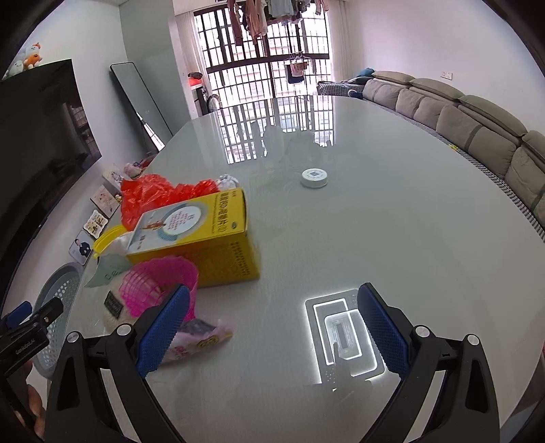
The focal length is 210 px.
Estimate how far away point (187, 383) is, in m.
0.13
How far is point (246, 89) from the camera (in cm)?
316.6
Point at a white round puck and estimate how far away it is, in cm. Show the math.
Position in the image: (314, 177)
Edges: (301, 178), (327, 178)
Apparent size = 327 - 301 = 26 px
True size: about 3.7 cm
Distance from the camera = focal length * true size / apparent size = 210 * 3.7 / 26 = 29.9 cm
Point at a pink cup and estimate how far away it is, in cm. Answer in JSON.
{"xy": [160, 286], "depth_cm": 13.4}
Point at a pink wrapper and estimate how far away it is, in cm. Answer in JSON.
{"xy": [198, 341], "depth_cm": 12.6}
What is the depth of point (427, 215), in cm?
22.2
